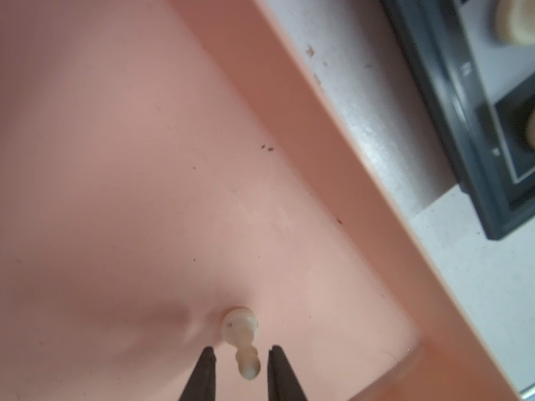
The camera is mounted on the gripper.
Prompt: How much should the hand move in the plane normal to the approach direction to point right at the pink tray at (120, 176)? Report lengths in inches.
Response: left: 1.5 in, up: 2.4 in

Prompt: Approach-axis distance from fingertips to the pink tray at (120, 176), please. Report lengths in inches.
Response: 0.9 in

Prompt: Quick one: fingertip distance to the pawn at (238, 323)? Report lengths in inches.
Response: 0.6 in

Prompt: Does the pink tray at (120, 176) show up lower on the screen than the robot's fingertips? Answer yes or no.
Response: no

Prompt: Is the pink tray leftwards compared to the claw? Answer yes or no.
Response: yes

